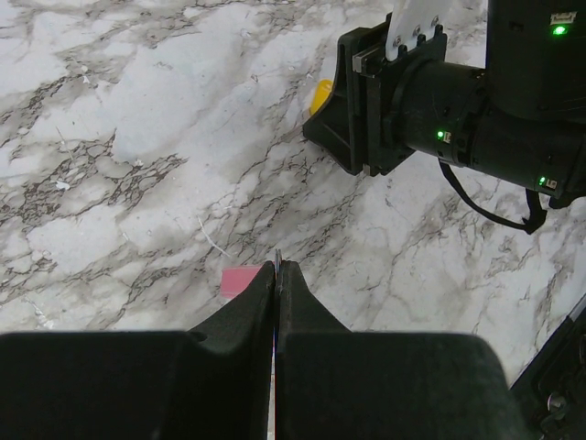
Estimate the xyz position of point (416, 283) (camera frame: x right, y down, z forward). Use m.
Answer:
(0.122, 0.060, 0.366)

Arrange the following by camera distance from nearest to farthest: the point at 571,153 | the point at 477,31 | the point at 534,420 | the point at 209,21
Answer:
1. the point at 571,153
2. the point at 209,21
3. the point at 534,420
4. the point at 477,31

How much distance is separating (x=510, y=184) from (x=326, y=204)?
0.259 meters

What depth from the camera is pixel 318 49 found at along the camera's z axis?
364 mm

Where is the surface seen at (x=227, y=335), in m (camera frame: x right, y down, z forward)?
(-0.014, 0.023, 0.075)

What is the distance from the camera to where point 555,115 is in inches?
6.13

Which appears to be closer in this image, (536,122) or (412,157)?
(536,122)

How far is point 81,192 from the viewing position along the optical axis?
10.45 inches

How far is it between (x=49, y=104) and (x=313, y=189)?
0.221 metres

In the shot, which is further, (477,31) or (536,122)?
(477,31)

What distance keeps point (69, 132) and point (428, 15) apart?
26.3 cm

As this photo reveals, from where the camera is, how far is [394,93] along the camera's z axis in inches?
8.80

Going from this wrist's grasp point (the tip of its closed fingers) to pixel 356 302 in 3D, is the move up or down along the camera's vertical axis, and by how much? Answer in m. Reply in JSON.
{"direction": "down", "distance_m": 0.055}

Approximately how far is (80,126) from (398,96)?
0.234 meters

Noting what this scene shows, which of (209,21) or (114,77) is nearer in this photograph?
(114,77)

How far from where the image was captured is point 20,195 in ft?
0.823

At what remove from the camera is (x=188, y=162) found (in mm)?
298

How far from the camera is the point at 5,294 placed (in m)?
0.239

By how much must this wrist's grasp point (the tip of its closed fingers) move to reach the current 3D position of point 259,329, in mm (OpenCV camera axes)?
(-1, 5, -70)

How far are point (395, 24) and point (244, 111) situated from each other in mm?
160

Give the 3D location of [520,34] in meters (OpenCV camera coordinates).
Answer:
(0.087, -0.074, 0.138)

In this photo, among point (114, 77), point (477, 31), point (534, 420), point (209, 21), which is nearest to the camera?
point (114, 77)

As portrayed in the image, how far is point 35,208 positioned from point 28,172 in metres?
0.026

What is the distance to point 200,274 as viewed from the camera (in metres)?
0.288

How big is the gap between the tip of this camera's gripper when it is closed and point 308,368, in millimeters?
118

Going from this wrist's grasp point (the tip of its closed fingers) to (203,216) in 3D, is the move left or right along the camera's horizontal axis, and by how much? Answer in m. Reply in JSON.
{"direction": "left", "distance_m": 0.069}

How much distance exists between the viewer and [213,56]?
32.1cm
